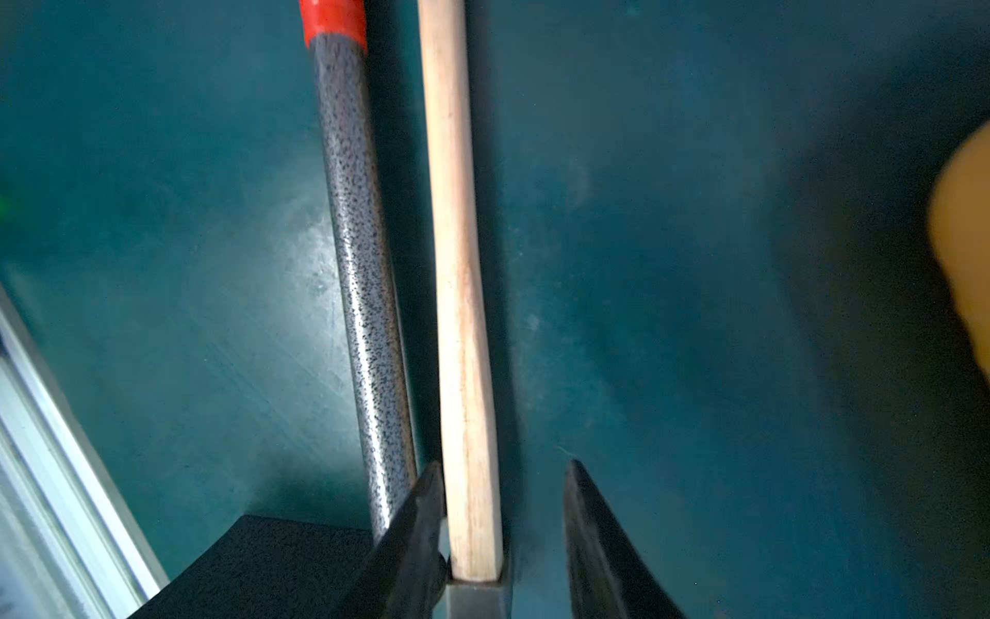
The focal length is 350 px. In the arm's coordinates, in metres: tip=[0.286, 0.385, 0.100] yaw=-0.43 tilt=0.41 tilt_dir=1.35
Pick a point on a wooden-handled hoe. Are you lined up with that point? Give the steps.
Wooden-handled hoe: pixel (461, 299)
Where the gripper would land: (509, 396)
Error right in the image ≈ -0.019 m
Error up in the image ≈ 0.048 m
Image right, in the arm's axes = (cos(yaw), sin(yaw)) = (cos(-0.43), sin(-0.43)) = (0.909, -0.417)
Image up, in the arm's axes = (-sin(yaw), cos(yaw)) = (0.417, 0.909)
Move = error right × image right + error up × image up = -0.019 × (0.909, -0.417) + 0.048 × (0.417, 0.909) = (0.003, 0.052) m
New position = tip + move = (0.286, 0.385) + (0.003, 0.052) = (0.289, 0.437) m
Length of the move = √(0.003² + 0.052²) = 0.052 m
Lined up (within 0.02 m)? 0.052 ≥ 0.02, so no
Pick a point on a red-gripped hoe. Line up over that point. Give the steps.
Red-gripped hoe: pixel (363, 278)
Where the gripper would land: (509, 396)
Error right in the image ≈ -0.062 m
Error up in the image ≈ 0.055 m
Image right, in the arm's axes = (cos(yaw), sin(yaw)) = (cos(-0.43), sin(-0.43)) = (0.909, -0.417)
Image up, in the arm's axes = (-sin(yaw), cos(yaw)) = (0.417, 0.909)
Move = error right × image right + error up × image up = -0.062 × (0.909, -0.417) + 0.055 × (0.417, 0.909) = (-0.033, 0.076) m
New position = tip + move = (0.286, 0.385) + (-0.033, 0.076) = (0.253, 0.461) m
Length of the move = √((-0.033)² + 0.076²) = 0.083 m
Already lined up (within 0.02 m)? 0.083 ≥ 0.02, so no
